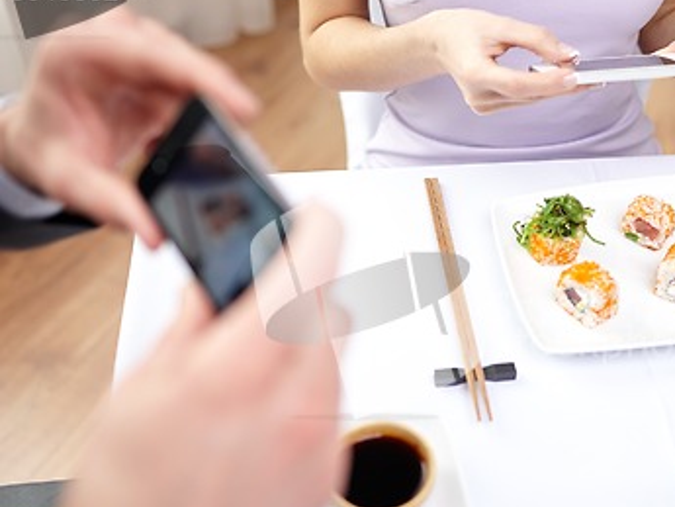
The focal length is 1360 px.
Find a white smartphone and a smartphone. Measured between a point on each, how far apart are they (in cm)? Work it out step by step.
White smartphone: pixel (627, 67), depth ≈ 97.3 cm
Smartphone: pixel (214, 200), depth ≈ 72.7 cm
Gap across the image ≈ 27.0 cm
Depth gap = 97.3 - 72.7 = 24.6 cm
Distance = √(gap across the image² + depth gap²) = √(27.0² + 24.6²) = 36.5 cm
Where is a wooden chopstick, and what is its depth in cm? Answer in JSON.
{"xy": [458, 302], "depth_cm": 96.8}
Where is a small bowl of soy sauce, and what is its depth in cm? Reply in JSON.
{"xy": [386, 470], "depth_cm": 86.6}
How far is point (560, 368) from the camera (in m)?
0.94
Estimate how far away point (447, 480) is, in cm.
86.4
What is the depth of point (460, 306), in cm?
96.4
